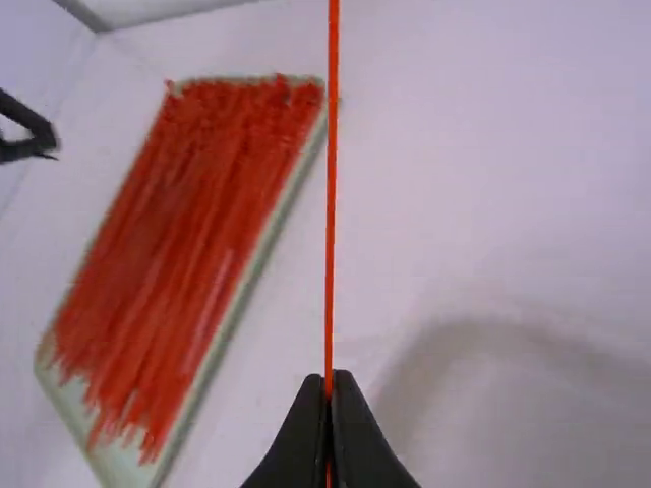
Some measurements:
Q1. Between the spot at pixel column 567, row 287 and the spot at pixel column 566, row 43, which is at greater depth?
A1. the spot at pixel column 566, row 43

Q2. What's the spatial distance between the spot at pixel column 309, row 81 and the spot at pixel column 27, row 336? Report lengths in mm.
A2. 457 mm

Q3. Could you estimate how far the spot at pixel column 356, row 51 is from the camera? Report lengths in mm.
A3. 344 mm

